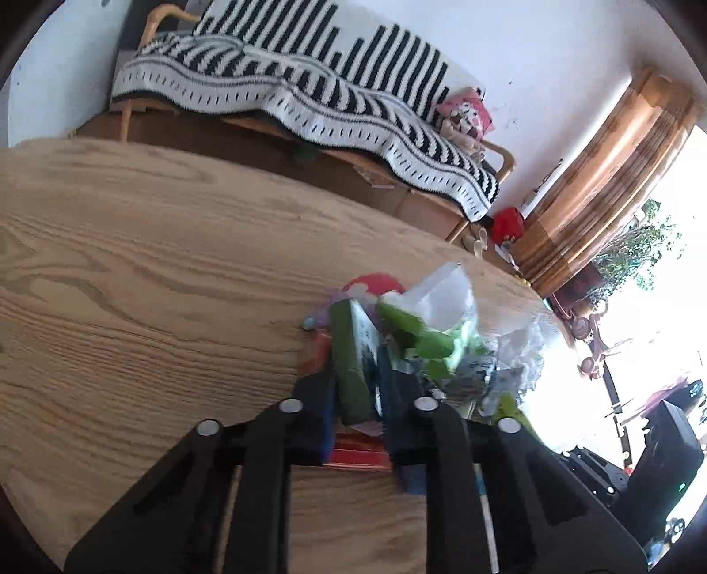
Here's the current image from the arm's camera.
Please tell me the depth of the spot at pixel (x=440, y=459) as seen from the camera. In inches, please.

about 2.2in

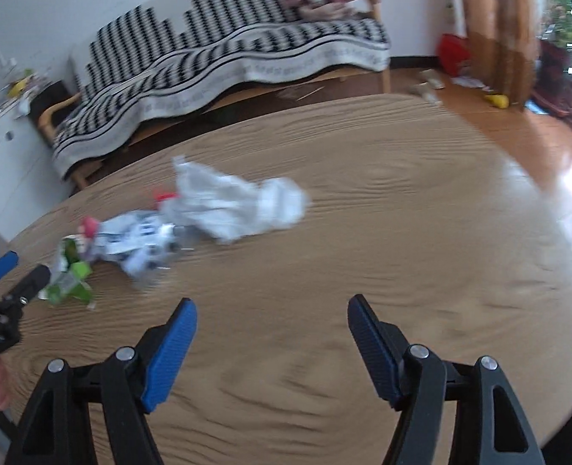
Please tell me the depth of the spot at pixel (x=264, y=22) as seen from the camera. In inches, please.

about 41.5in

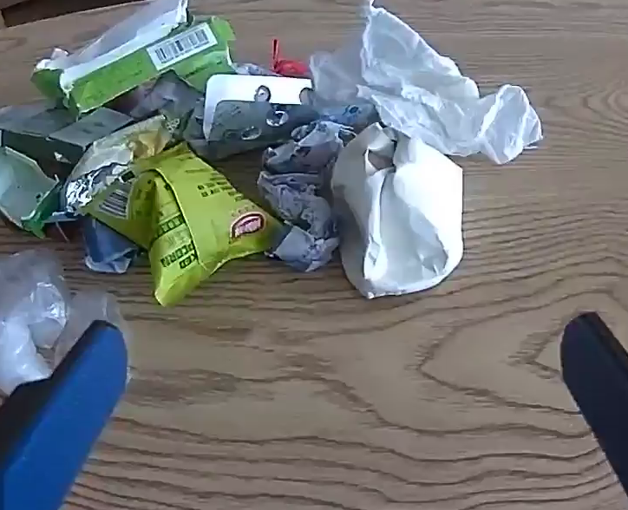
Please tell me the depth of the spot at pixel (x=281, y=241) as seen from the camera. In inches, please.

about 10.2in

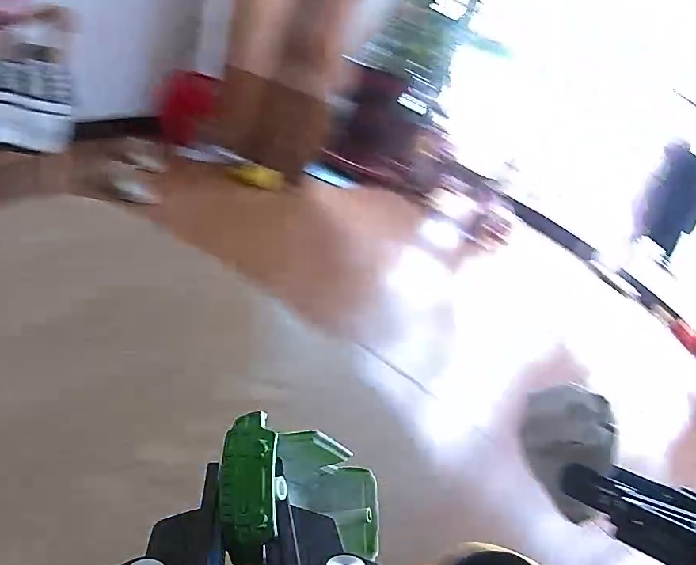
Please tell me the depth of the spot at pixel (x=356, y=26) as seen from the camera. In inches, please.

about 72.8in

